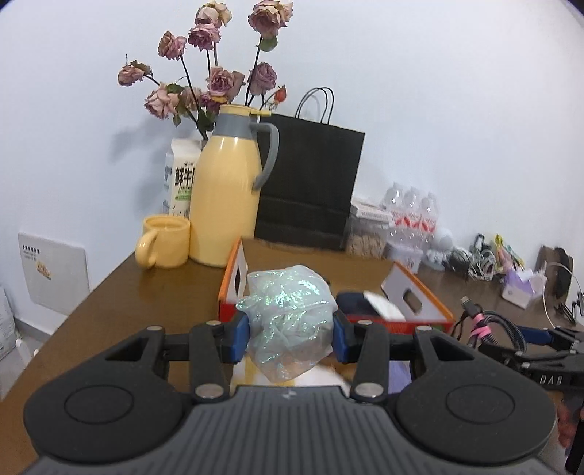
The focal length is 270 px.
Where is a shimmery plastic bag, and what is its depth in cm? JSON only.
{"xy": [291, 304], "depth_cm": 13.2}
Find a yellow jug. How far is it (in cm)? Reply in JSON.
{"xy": [230, 177], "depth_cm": 47.6}
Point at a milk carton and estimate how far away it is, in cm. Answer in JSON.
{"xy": [183, 154], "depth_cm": 53.5}
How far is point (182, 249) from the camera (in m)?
0.491
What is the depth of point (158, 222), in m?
0.510
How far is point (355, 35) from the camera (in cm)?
60.4
